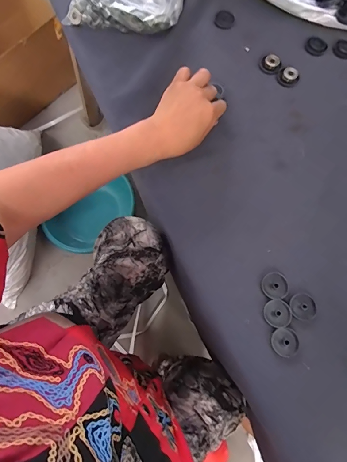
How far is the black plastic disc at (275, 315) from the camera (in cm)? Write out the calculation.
Edge pixels: (277, 299), (277, 328)
True size ≈ 3.6 cm
Size in pixels = 328 − 299 = 29 px
Focal length ≈ 320 px
Depth = focal length × true size ÷ size in pixels = 320 × 3.6 ÷ 29 = 39.7 cm
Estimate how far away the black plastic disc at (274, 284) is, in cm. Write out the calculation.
Edge pixels: (274, 271), (274, 299)
True size ≈ 3.5 cm
Size in pixels = 299 − 271 = 28 px
Depth = focal length × true size ÷ size in pixels = 320 × 3.5 ÷ 28 = 40.0 cm
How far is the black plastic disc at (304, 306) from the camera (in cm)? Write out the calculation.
Edge pixels: (303, 293), (303, 320)
True size ≈ 3.4 cm
Size in pixels = 320 − 293 = 27 px
Depth = focal length × true size ÷ size in pixels = 320 × 3.4 ÷ 27 = 40.3 cm
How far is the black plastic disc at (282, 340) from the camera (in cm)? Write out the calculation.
Edge pixels: (284, 326), (284, 357)
True size ≈ 3.8 cm
Size in pixels = 357 − 326 = 31 px
Depth = focal length × true size ÷ size in pixels = 320 × 3.8 ÷ 31 = 39.2 cm
